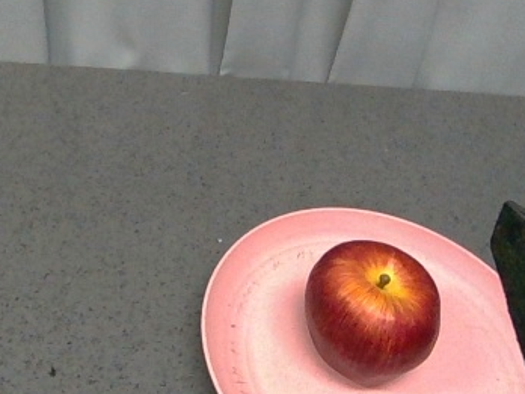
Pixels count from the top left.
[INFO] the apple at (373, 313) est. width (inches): 3.0
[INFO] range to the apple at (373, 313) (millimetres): 342
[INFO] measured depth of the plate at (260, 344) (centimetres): 39.4
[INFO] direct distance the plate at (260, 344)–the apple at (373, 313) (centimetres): 8.6
